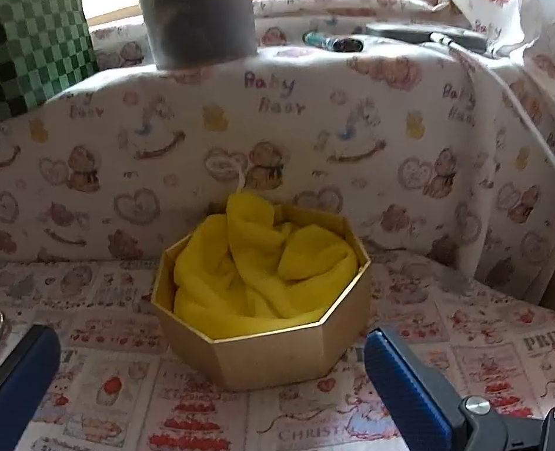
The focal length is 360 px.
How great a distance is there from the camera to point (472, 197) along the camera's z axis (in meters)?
0.234

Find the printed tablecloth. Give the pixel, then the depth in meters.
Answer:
(193, 439), 0.147 meters

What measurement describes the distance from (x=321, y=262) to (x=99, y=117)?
172 millimetres

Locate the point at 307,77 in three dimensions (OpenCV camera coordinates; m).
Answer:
(0.020, -0.087, 0.201)

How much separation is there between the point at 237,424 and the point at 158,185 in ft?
0.543

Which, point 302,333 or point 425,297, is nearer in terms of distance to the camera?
point 302,333

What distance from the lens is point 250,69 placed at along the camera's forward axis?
202 millimetres

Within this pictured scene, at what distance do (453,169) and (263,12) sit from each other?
203 millimetres

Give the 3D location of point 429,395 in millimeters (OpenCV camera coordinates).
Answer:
(39, 40, 75)

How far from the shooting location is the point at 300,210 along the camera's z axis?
24.4 cm

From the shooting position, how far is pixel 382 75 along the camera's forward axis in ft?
0.662

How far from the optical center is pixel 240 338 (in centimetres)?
15.1

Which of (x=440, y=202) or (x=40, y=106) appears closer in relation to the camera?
(x=40, y=106)

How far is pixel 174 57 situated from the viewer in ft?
0.700

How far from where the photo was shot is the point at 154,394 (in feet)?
0.555

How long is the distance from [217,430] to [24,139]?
23.6 cm

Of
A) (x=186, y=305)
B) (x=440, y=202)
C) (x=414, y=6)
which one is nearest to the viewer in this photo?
(x=186, y=305)

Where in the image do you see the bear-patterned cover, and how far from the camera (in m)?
(275,133), 0.221 m

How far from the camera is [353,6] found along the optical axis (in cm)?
27.7
